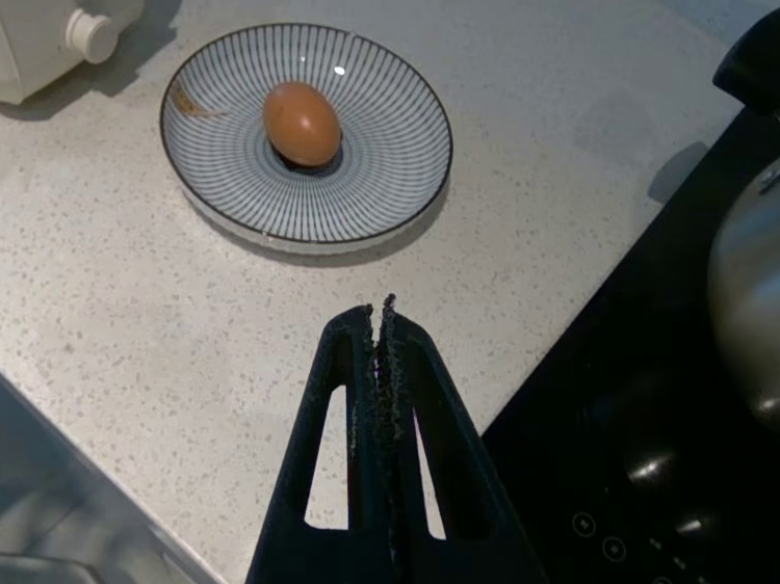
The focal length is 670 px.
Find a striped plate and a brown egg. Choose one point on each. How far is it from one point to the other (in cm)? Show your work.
Striped plate: at (327, 211), depth ≈ 41.0 cm
Brown egg: at (303, 131), depth ≈ 39.8 cm
Gap in the image plane ≈ 4.7 cm
Depth gap = 41.0 − 39.8 = 1.2 cm
Total distance = √(gap in the image plane² + depth gap²) = √(4.7² + 1.2²) = 4.9 cm
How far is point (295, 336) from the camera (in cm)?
38.2
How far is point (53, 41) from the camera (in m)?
0.393
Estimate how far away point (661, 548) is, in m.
0.336
